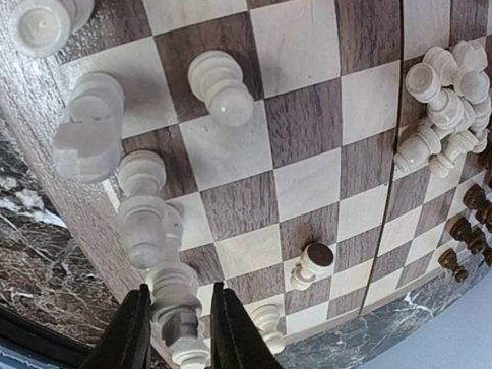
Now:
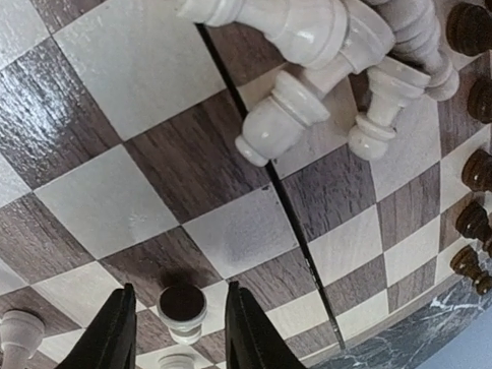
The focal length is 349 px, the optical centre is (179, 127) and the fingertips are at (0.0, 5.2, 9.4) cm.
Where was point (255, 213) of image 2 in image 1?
[373, 200]
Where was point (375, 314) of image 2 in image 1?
[388, 288]
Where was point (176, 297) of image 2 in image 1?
[317, 251]
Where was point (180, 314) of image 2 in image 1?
[321, 262]
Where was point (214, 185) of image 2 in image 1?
[366, 179]
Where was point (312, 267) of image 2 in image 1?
[379, 241]
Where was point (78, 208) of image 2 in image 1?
[293, 185]
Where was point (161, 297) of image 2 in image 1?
[308, 250]
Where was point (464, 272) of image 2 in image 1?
[447, 266]
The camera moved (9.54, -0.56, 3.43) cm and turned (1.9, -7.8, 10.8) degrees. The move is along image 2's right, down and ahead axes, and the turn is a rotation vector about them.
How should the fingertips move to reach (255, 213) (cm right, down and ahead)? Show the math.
Match in image 1: (373, 200)
Lens distortion: too large to triangulate
Estimated depth ≈ 9.7 cm
Right of the camera = (x − centre x) × depth ÷ focal length = (255 − 179) × 9.7 ÷ 349 = 2.1 cm
Down from the camera = (y − centre y) × depth ÷ focal length = (213 − 127) × 9.7 ÷ 349 = 2.4 cm
From the fingertips = (right, down, depth) − fingertips = (2.1, 2.4, 9.7) − (0.0, 5.2, 9.4) = (2.1, -2.8, 0.3) cm
Would closing now pinch that exact spot? no
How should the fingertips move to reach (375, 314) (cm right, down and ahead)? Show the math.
Match in image 1: (388, 288)
Lens distortion: too large to triangulate
Estimated depth ≈ 13.8 cm
Right of the camera ≈ 9.8 cm
Down from the camera ≈ 9.4 cm
From the fingertips = (right, down, depth) − fingertips = (9.8, 9.4, 13.8) − (0.0, 5.2, 9.4) = (9.8, 4.2, 4.4) cm
Would closing now pinch that exact spot? no
